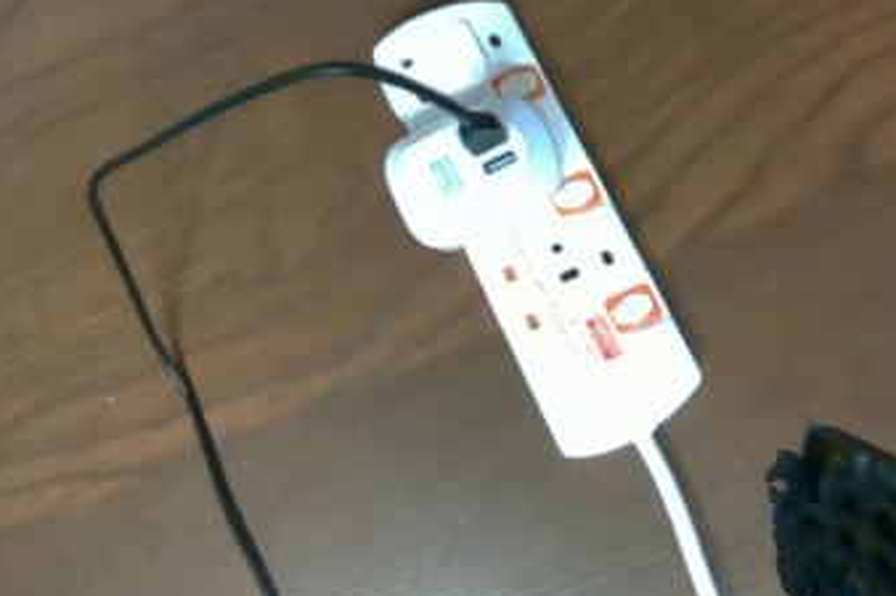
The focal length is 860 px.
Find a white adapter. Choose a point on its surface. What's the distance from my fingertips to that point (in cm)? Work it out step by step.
Where the fingertips would meet: at (321, 528), depth ≈ 9.5 cm
White adapter: at (504, 202), depth ≈ 34.4 cm
Forward = object depth − fingertip depth = 34.4 − 9.5 = 24.9 cm
Right of the fingertips ≈ 7.3 cm
Down from the fingertips ≈ -3.9 cm
Straight-line distance = √(forward² + right² + down²) = √(24.9² + 7.3² + (-3.9)²) = 26.2 cm
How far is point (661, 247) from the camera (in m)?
0.377
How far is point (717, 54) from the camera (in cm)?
38.1
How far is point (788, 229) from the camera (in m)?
0.363
